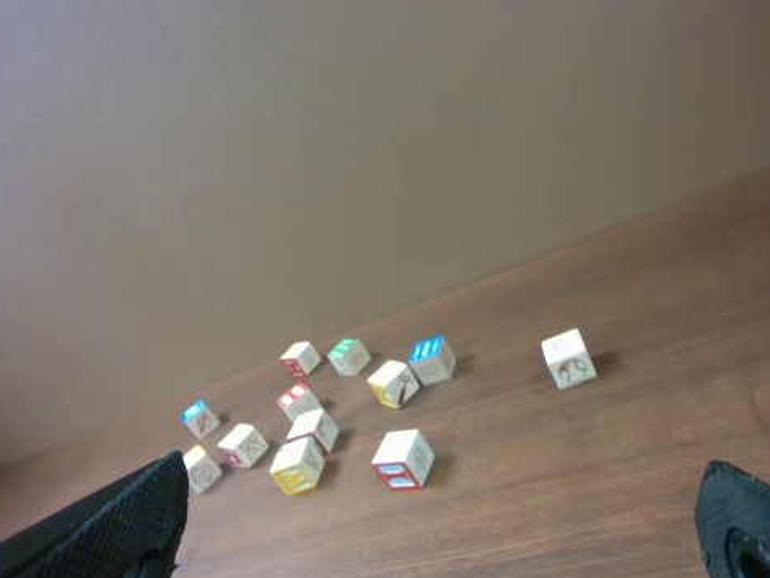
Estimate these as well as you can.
Operator: For a 0.7 inches opening, is the yellow-faced cube seen at (x=297, y=466) narrow enough? (Y/N)
Robot: N.
Operator: For a 0.7 inches opening, is the blue-faced cube seen at (x=432, y=359) narrow enough? (Y/N)
Robot: N.
Operator: For a 2 inches opening, is the cream cube seen at (x=568, y=359) narrow enough? (Y/N)
Robot: Y.
